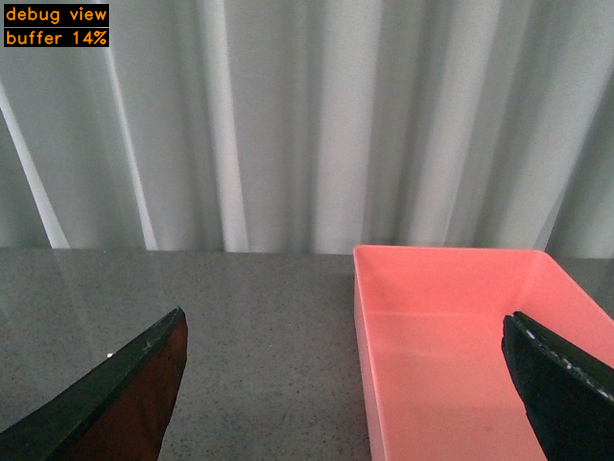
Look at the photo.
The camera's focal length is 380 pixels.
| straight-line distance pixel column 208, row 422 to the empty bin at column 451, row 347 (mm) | 299 |
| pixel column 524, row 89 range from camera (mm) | 546 |
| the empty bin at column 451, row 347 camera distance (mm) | 477 |
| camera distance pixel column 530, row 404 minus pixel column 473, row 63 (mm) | -408 |
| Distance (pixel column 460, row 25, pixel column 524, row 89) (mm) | 146 |
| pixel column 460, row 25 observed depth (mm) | 481 |
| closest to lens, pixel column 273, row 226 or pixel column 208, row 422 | pixel column 208, row 422 |
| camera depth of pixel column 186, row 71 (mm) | 554 |
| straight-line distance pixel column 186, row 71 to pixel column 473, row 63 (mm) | 398 |
